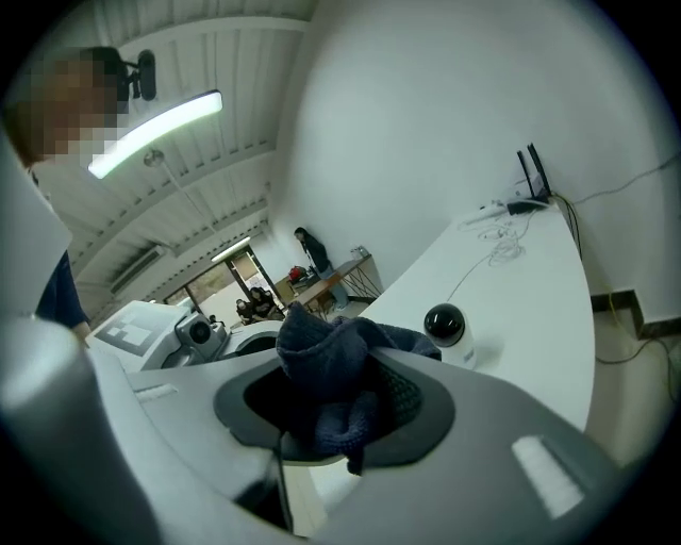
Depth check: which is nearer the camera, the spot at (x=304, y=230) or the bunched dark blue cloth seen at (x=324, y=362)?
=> the bunched dark blue cloth seen at (x=324, y=362)
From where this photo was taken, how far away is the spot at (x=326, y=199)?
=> roughly 1.79 m
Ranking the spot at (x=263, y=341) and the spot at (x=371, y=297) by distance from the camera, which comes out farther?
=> the spot at (x=371, y=297)
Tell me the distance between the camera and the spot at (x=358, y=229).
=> roughly 1.65 m
